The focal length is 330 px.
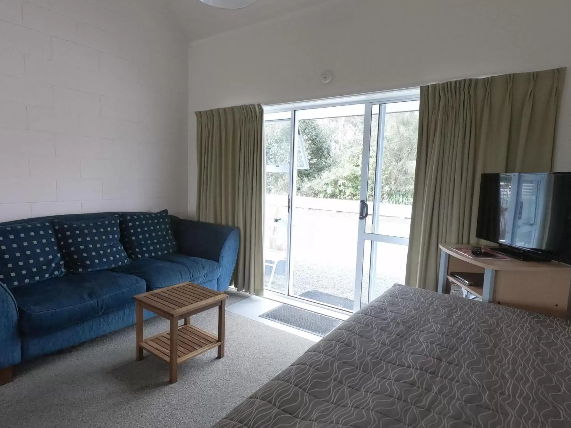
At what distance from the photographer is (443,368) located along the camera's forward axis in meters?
1.22

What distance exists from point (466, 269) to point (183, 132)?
3318mm

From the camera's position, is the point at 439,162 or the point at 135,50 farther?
the point at 135,50

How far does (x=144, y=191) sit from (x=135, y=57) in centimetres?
141

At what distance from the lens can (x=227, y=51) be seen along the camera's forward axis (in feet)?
12.0

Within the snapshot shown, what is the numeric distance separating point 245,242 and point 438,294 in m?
2.09

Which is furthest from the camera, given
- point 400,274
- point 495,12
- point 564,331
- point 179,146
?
point 179,146

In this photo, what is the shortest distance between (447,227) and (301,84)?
1.82 metres

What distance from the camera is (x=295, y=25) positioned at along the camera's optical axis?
3.16 meters

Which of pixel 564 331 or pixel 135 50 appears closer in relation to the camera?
pixel 564 331

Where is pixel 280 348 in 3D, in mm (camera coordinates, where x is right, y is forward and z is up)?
(-42, 2586, -1035)

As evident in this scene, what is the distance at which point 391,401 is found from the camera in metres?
1.03

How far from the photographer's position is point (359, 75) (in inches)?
112

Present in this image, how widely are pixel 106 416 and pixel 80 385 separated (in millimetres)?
381

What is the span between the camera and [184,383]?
6.89ft

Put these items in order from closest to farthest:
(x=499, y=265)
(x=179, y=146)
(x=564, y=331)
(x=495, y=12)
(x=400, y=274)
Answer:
(x=564, y=331) → (x=499, y=265) → (x=495, y=12) → (x=400, y=274) → (x=179, y=146)

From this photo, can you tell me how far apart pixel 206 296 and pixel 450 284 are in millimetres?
1798

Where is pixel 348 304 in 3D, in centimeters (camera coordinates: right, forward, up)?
(64, 341, -91)

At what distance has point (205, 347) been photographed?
2.31 m

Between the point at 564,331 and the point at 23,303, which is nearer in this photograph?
the point at 564,331

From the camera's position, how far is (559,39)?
212 cm

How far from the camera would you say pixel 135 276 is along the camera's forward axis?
2667mm

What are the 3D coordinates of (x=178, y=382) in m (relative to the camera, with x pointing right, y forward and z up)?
(-0.67, 2.10, -1.06)
